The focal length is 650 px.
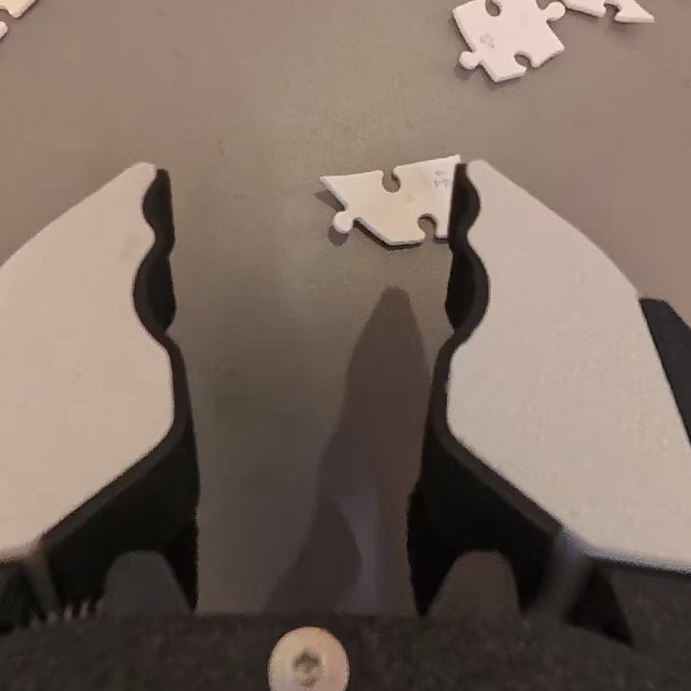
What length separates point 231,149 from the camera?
17.0 cm

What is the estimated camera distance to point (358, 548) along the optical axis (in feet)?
0.542

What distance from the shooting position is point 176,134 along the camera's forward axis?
16.8 cm

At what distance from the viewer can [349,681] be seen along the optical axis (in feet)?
0.180

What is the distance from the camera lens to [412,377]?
6.77 inches

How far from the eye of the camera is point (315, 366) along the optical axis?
168 millimetres

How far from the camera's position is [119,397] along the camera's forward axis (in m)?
0.078

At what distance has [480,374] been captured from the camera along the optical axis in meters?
0.082
